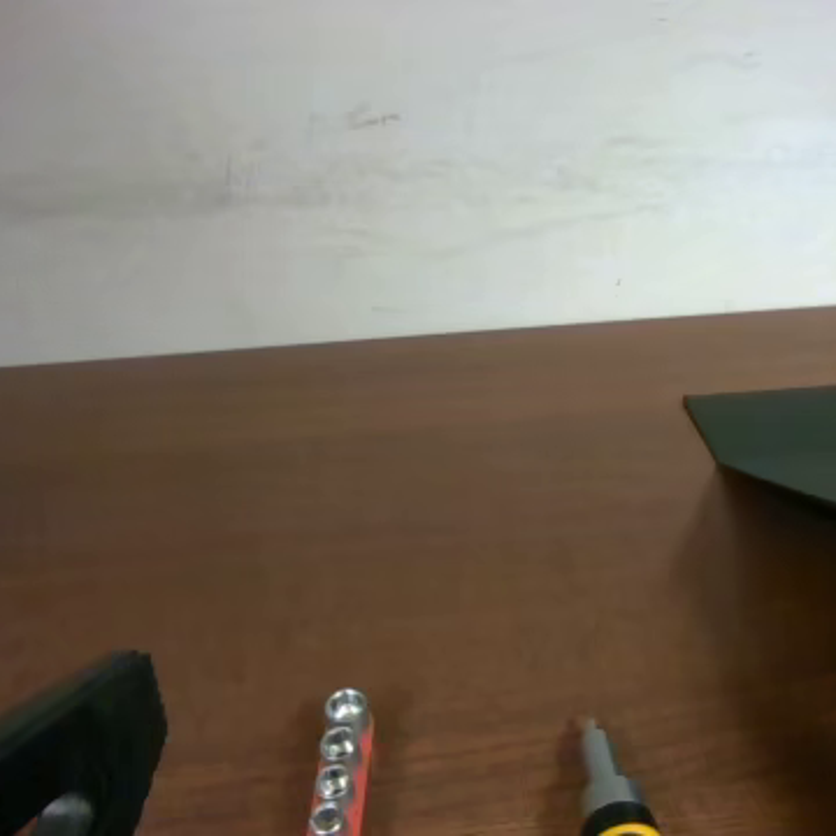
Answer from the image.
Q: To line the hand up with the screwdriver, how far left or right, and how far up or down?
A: right by 2.7 centimetres and down by 14.3 centimetres
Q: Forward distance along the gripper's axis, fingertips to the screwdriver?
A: 9.1 centimetres
